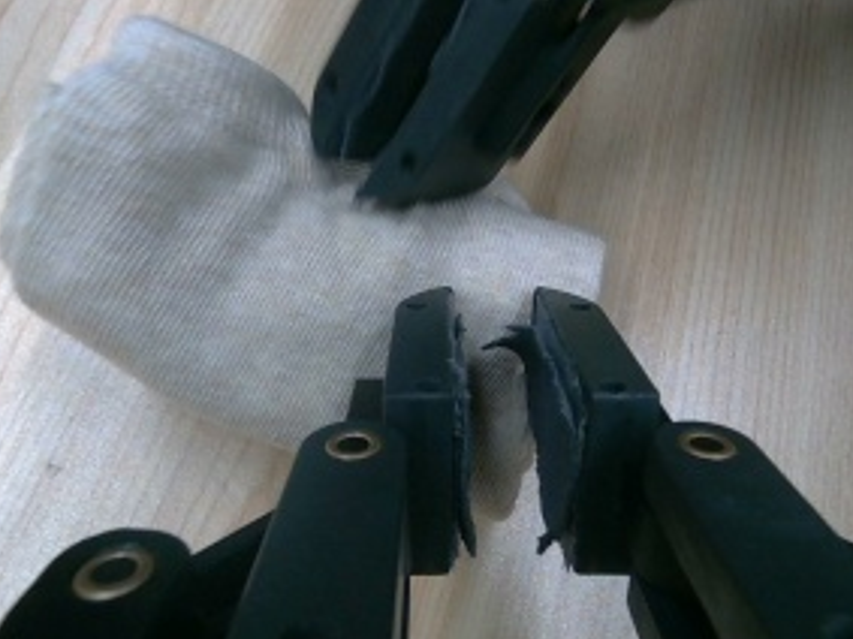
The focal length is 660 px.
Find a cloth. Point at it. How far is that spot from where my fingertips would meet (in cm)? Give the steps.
Where the fingertips would meet: pixel (504, 367), depth ≈ 11.2 cm
Cloth: pixel (200, 254), depth ≈ 8.4 cm
Ahead = object depth - fingertip depth = 8.4 - 11.2 = -2.8 cm
Right of the fingertips ≈ -4.1 cm
Down from the fingertips ≈ -1.5 cm
Distance = √(ahead² + right² + down²) = √((-2.8)² + (-4.1)² + (-1.5)²) = 5.2 cm
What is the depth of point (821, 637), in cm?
4.8
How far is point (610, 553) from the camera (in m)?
0.080
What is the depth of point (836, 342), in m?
0.138
